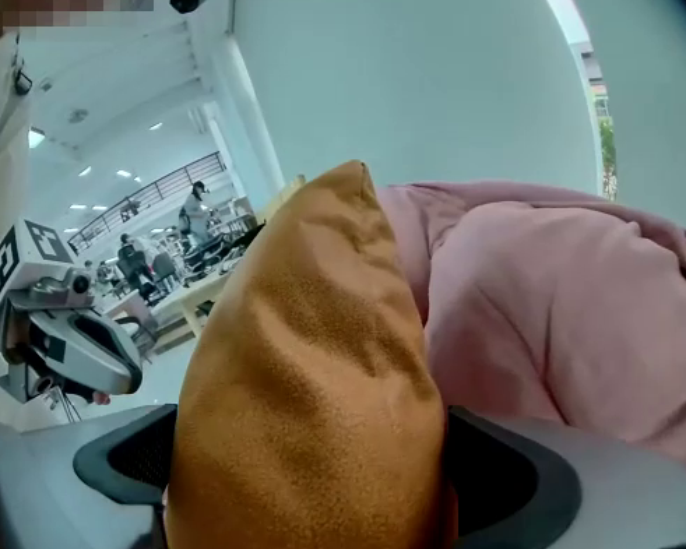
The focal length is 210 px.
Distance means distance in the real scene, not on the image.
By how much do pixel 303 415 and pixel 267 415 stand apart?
1.2 centimetres

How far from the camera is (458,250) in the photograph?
15.2 cm

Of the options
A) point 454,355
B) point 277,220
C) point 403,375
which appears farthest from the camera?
point 454,355

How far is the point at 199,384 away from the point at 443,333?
0.141m

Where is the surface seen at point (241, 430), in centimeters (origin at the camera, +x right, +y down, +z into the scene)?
(-3.1, 4.8, 5.0)

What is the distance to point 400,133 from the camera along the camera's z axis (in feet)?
1.980

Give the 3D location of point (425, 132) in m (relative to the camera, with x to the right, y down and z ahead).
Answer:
(0.236, -0.398, 0.539)

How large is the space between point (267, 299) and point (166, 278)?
173.64 inches

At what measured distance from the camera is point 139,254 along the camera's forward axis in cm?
292.2

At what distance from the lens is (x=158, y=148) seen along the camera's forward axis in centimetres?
427.7

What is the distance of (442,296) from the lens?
149 millimetres

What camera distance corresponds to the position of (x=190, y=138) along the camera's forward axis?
458.3 cm

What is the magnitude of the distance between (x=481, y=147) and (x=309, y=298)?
594 millimetres

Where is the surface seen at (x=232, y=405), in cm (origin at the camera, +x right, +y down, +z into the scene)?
(-3.5, 4.2, 5.4)

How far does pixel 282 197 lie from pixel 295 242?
121.2 cm

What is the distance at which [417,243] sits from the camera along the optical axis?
0.670ft

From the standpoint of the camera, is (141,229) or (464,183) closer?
(464,183)

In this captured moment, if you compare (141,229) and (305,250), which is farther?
(141,229)

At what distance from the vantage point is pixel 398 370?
0.249 feet

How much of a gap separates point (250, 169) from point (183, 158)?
507.1cm

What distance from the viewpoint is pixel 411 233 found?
209mm

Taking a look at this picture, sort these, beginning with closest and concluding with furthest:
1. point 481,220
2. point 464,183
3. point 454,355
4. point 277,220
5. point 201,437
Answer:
point 201,437
point 277,220
point 454,355
point 481,220
point 464,183

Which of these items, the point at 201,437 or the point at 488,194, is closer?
the point at 201,437
